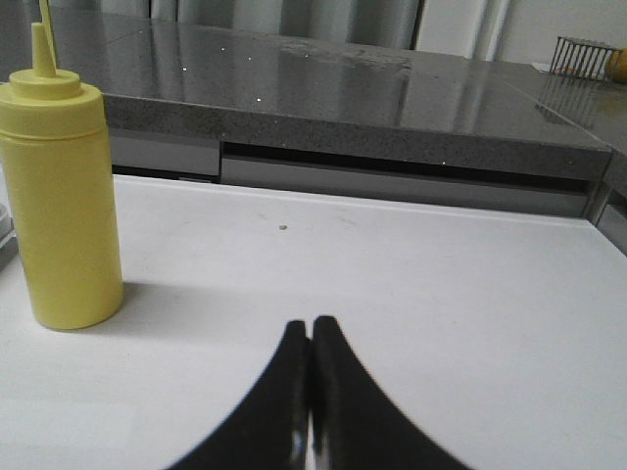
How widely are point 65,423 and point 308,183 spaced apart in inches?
14.94

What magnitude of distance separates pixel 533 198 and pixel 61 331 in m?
0.531

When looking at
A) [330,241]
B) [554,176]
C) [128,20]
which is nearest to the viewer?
[330,241]

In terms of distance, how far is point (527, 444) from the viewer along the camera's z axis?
0.987 feet

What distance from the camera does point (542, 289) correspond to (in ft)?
1.501

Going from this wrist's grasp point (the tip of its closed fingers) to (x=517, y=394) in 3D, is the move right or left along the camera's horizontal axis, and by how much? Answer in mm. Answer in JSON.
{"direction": "right", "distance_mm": 141}

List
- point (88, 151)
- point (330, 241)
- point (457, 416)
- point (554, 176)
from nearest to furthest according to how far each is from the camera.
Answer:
point (88, 151) < point (457, 416) < point (330, 241) < point (554, 176)

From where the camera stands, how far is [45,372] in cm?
30.7

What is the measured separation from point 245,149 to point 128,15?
685 mm

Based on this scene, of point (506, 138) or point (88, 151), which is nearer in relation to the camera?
point (88, 151)

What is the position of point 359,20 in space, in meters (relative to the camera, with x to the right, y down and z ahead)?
(0.109, -0.457, 1.089)

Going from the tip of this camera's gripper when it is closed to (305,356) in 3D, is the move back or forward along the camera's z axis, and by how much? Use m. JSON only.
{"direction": "back", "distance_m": 0.023}

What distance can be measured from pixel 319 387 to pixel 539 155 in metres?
0.548

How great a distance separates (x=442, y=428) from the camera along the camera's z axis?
30.5 cm

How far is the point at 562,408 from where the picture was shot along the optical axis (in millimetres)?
330

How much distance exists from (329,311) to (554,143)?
1.145 feet

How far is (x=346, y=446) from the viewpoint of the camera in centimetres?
6.6

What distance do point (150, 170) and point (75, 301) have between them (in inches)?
11.27

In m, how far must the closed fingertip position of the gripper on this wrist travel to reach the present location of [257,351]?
0.241

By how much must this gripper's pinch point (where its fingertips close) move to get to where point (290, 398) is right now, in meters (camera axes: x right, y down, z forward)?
(-0.006, -0.003, -0.037)

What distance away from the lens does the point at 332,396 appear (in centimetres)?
8.0

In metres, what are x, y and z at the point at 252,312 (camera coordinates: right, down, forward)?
(-0.046, 0.071, 0.383)

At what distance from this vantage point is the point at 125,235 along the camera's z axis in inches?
18.21

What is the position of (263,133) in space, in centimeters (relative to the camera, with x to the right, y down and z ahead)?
(-5.4, -10.3, 54.8)

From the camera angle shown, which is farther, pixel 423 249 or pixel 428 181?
pixel 428 181

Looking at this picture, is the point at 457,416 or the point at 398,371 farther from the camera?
the point at 398,371

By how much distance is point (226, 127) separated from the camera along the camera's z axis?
0.545m
